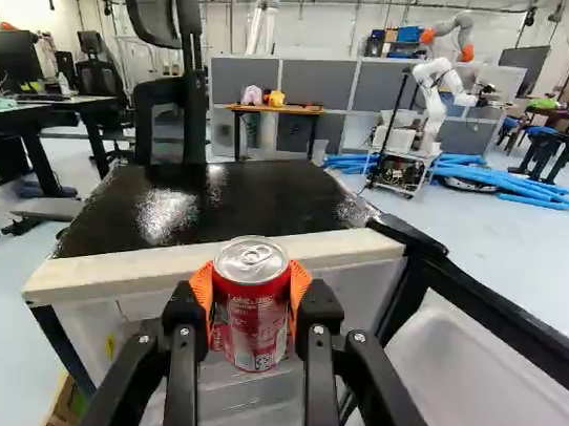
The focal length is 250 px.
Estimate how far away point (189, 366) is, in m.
0.11
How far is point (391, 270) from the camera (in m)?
0.35
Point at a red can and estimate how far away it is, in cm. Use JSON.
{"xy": [252, 271], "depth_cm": 17.0}
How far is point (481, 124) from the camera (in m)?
2.90
